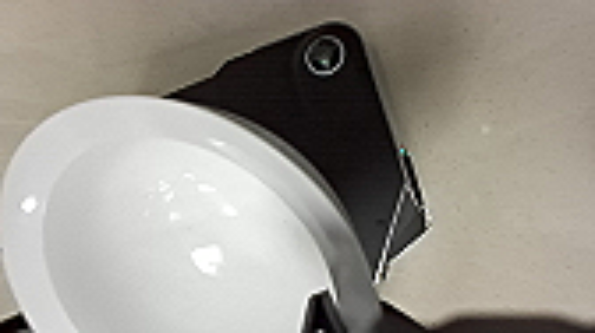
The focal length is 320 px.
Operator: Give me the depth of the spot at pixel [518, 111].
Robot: 0.63 m
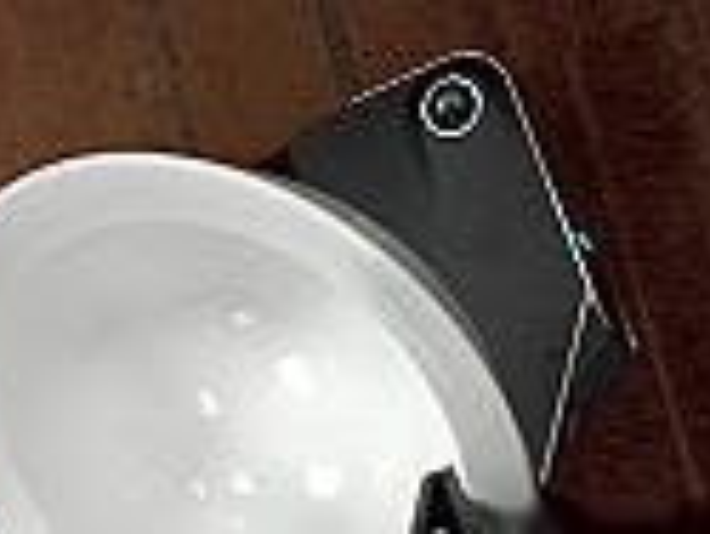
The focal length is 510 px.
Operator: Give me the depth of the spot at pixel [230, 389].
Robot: 0.16 m
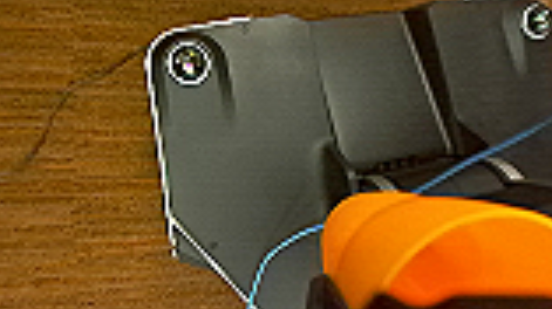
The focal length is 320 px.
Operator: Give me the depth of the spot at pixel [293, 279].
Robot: 0.40 m
